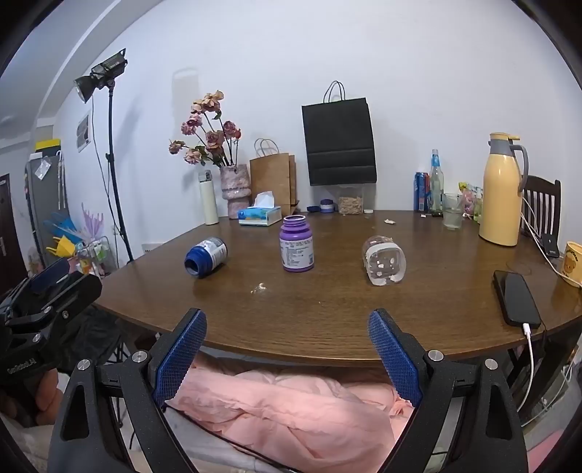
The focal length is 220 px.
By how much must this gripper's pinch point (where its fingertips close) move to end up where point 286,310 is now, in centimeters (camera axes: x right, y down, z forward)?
(-0.2, 5.3, 18.2)

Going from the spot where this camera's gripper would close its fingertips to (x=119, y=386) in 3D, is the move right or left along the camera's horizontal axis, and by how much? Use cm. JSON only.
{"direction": "left", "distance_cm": 5.8}

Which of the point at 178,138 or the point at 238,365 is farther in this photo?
the point at 178,138

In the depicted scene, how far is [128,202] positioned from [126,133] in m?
0.505

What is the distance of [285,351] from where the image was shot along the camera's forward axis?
234 millimetres

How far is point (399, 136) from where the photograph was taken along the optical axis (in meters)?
0.753

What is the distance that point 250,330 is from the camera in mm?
273

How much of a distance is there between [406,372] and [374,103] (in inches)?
38.28

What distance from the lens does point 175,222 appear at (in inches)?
47.73

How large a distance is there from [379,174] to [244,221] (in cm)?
57.4

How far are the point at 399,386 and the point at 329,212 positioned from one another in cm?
85.9

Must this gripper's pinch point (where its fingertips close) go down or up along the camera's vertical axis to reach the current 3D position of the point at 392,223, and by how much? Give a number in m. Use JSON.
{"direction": "up", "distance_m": 0.114}

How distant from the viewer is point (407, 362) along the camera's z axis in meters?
0.066

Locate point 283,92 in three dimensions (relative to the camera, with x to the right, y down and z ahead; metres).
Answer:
(-0.019, -0.677, 0.808)

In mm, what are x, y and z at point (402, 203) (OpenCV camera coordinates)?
(486, -187, 848)

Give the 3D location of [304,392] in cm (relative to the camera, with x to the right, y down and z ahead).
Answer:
(2.1, 17.5, 23.0)

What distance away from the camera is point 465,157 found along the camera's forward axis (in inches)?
26.79

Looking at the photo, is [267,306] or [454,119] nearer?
[267,306]

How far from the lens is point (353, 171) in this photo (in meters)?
0.738

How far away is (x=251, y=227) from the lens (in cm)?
79.4

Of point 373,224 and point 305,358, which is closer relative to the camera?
point 305,358

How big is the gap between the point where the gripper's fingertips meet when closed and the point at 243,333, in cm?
16.9

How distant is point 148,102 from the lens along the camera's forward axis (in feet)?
3.208

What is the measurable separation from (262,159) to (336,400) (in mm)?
894

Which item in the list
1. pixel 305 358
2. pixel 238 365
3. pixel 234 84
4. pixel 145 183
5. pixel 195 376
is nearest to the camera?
pixel 305 358

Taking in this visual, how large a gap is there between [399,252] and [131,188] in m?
1.607

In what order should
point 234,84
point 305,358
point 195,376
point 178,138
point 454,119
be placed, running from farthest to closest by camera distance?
1. point 178,138
2. point 234,84
3. point 454,119
4. point 195,376
5. point 305,358
